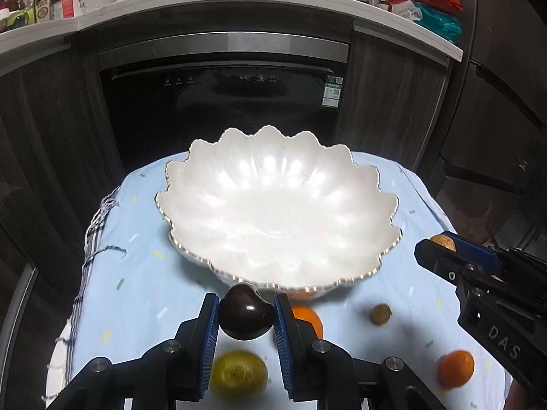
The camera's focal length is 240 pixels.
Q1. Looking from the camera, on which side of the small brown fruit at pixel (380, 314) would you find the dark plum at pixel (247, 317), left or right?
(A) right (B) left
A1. B

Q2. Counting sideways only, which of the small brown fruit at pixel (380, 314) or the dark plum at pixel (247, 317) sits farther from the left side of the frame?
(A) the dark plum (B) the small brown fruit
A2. B

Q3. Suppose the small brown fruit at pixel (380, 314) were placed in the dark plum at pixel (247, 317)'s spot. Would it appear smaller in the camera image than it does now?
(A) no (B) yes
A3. A

